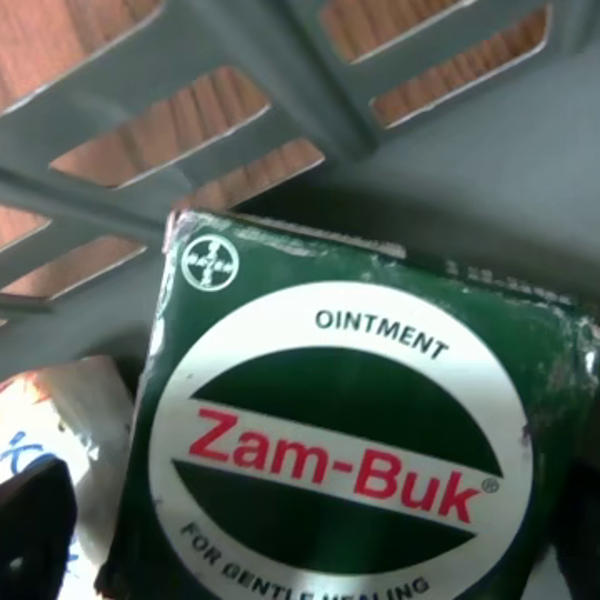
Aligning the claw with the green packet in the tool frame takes 10 millimetres to the right and 29 millimetres up.
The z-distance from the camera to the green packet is 75 millimetres.
